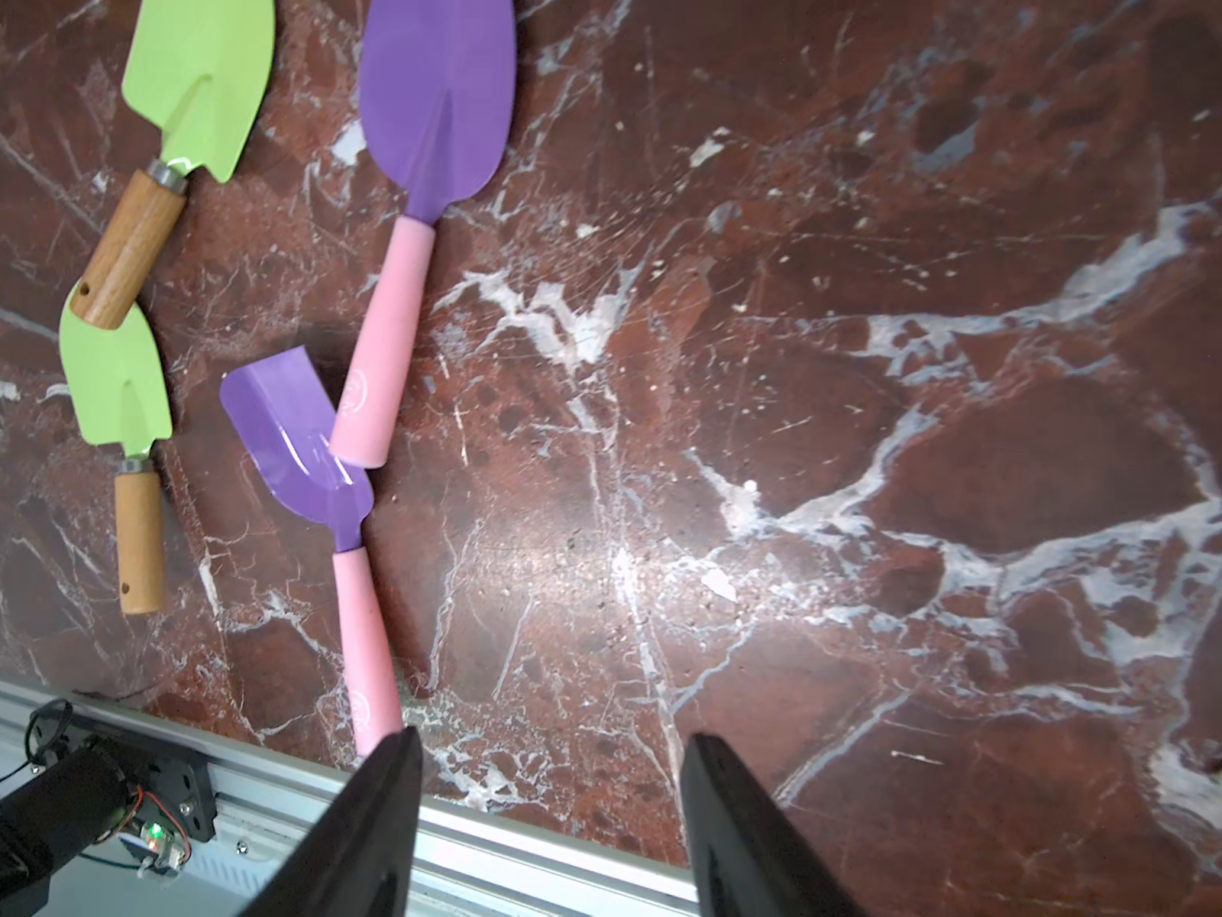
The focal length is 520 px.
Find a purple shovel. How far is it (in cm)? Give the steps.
Position in the image: (277, 403)
Edges: (263, 359), (400, 712)
Size in the image = sqrt((400 - 263)^2 + (712 - 359)^2) = 379 px
Real size ≈ 18.6 cm
Depth = focal length * real size / size in the image = 520 * 18.6 / 379 = 25.5 cm
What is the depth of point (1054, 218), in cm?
16.2
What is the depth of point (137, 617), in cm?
37.5
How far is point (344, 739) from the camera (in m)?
0.33
